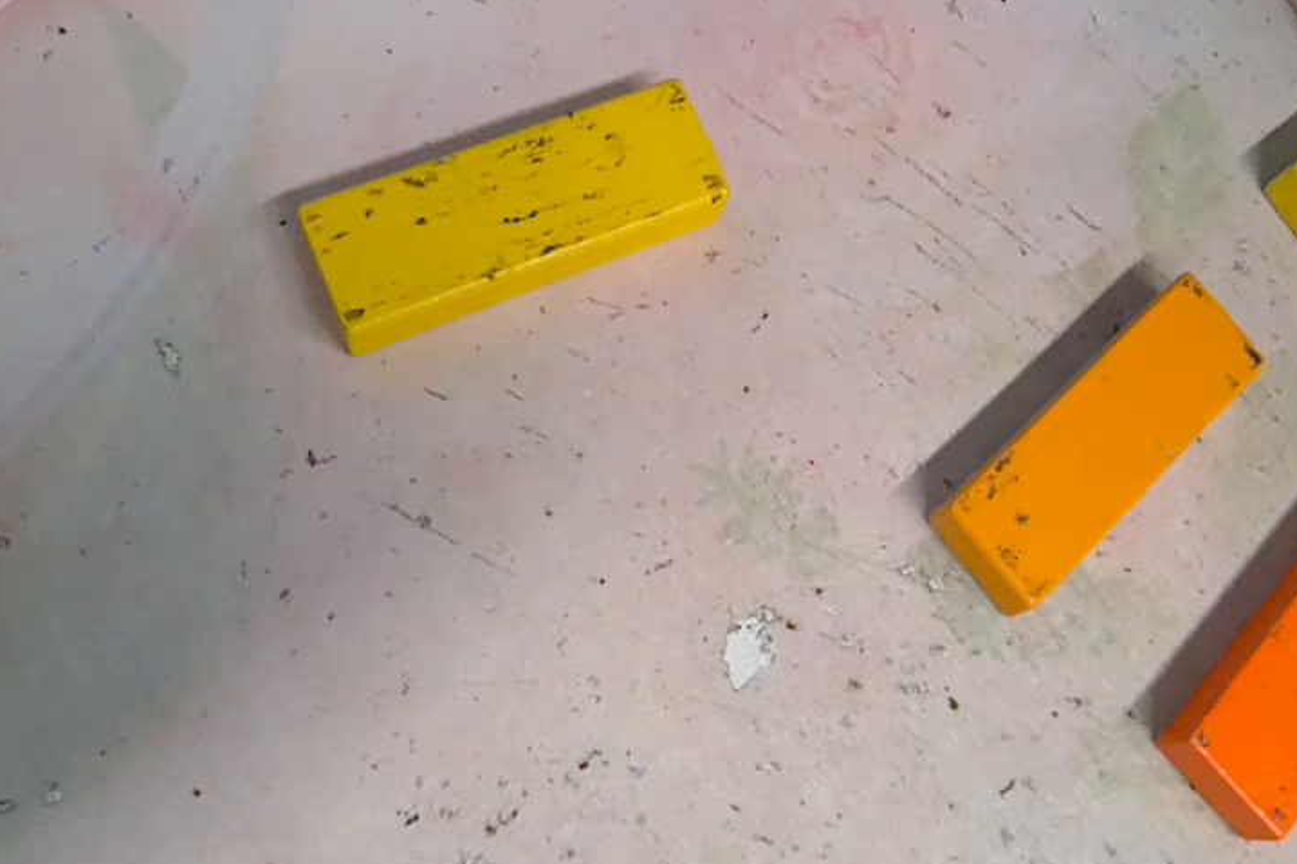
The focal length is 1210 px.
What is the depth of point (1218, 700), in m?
0.27
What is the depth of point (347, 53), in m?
0.28
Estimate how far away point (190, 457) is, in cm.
24.8
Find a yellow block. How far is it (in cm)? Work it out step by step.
Pixel: (590, 188)
Edges: (325, 283), (707, 140)
Span in the image = sqrt((707 - 325)**2 + (283 - 140)**2) = 408 px
True span ~ 8.7 cm
Depth = focal length * true span / span in the image = 1210 * 8.7 / 408 = 25.8 cm
